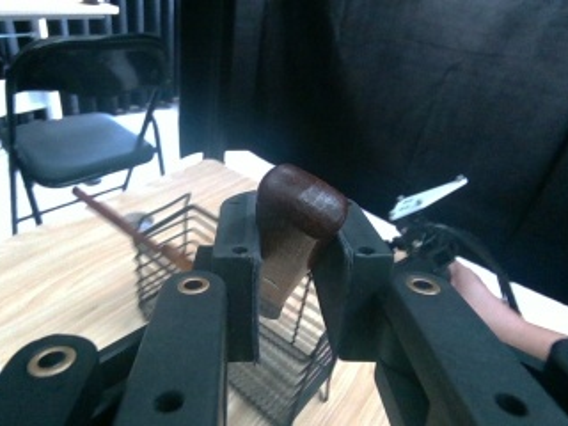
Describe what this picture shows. A black gripper holds a brown wooden object above a dark wire basket on a light wood table, with a folding chair and black curtain behind.
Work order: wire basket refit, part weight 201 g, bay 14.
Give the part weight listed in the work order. 201 g
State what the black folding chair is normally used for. It is normally used for sitting on.
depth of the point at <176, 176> 707 mm or so.
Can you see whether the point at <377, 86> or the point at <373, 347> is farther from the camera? The point at <377, 86> is further.
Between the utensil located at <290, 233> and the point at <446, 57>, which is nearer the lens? That would be the utensil located at <290, 233>.
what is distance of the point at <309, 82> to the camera Estimated at 1525 mm.
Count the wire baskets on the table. One wire basket.
